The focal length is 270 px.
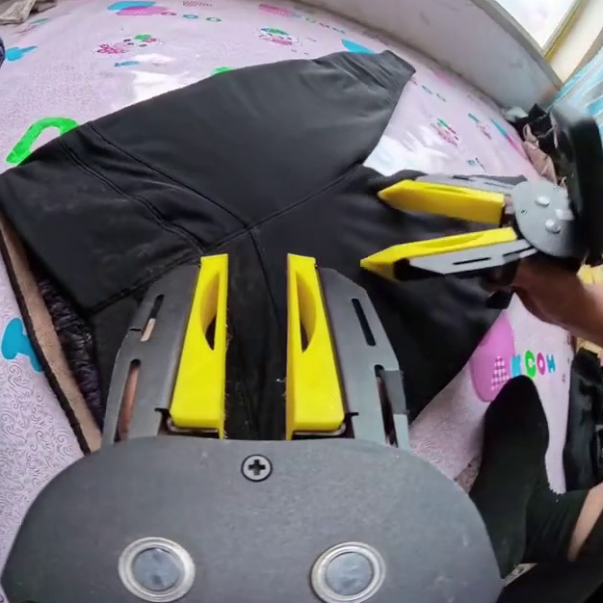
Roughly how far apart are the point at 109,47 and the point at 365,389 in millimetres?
650

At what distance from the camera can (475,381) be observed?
297mm

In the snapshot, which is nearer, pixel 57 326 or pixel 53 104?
pixel 57 326

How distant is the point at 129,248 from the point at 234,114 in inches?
8.24

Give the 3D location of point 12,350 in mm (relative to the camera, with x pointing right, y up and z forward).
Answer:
(-223, -50, 133)

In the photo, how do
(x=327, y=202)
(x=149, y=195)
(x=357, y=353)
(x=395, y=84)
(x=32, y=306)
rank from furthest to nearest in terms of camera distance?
(x=395, y=84)
(x=327, y=202)
(x=149, y=195)
(x=32, y=306)
(x=357, y=353)

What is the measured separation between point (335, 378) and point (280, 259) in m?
0.158

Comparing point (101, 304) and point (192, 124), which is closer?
point (101, 304)

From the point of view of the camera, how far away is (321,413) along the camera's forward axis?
0.230 feet

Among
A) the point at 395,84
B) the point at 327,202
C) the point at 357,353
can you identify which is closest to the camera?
the point at 357,353

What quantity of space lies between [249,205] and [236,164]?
0.175 feet

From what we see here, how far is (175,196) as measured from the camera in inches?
8.10

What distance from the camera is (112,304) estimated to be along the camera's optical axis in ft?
0.536

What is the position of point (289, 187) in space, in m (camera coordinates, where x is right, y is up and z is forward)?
(-0.010, 0.112, 0.253)

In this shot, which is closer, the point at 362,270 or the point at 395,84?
the point at 362,270

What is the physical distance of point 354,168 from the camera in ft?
0.966

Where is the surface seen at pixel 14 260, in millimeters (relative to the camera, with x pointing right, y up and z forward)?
(-240, 26, 143)

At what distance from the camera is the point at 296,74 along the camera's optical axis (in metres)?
0.353

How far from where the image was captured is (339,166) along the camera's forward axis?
0.947 ft

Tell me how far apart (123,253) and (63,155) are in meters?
0.148

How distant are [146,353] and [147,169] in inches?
8.45

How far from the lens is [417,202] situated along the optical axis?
27.6 centimetres

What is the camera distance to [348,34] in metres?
0.661
